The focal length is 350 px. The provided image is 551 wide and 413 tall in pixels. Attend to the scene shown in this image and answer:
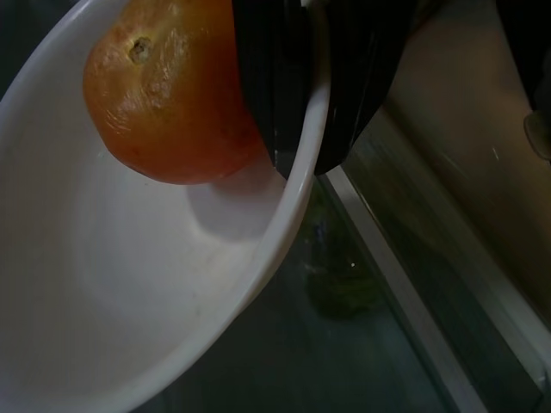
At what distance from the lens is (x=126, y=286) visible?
0.147 m

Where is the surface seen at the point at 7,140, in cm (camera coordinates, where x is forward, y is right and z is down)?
(16.5, -12.7, -2.9)

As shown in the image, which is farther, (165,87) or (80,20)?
(80,20)

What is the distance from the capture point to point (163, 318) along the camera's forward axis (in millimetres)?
132

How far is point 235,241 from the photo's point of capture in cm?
13.6

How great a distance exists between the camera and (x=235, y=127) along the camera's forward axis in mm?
101

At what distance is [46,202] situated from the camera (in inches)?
6.67

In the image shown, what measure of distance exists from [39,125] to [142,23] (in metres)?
0.110

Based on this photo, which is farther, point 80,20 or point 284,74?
point 80,20

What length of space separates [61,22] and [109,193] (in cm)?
8.6

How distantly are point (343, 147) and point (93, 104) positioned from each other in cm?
7.9

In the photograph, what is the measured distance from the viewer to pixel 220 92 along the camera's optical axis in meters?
0.095

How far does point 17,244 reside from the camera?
0.158 m

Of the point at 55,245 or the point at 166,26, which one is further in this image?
the point at 55,245

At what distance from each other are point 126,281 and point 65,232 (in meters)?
0.045

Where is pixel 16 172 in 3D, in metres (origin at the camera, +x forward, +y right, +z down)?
(0.167, -0.124, -0.014)

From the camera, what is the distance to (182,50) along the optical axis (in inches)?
3.68

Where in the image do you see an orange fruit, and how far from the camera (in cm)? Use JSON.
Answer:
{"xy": [163, 103], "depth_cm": 9.7}
